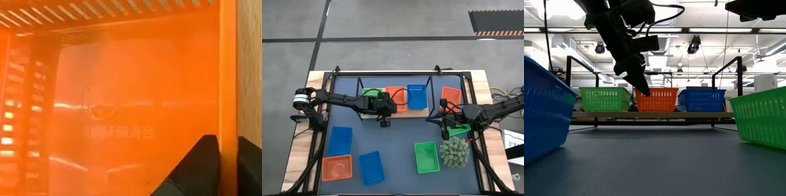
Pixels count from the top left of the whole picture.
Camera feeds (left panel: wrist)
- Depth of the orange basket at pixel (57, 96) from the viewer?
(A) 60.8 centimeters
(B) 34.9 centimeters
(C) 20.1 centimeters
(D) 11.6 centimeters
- C
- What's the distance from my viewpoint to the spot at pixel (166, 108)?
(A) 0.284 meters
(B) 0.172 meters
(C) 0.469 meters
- B
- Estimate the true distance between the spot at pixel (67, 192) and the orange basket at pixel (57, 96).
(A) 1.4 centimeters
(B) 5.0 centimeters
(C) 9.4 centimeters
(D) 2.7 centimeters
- B
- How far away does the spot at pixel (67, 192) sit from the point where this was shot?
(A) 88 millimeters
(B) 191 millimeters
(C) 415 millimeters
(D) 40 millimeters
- B
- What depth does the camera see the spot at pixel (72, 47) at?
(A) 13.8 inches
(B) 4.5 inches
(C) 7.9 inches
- C
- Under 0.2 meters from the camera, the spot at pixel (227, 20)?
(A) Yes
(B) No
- A
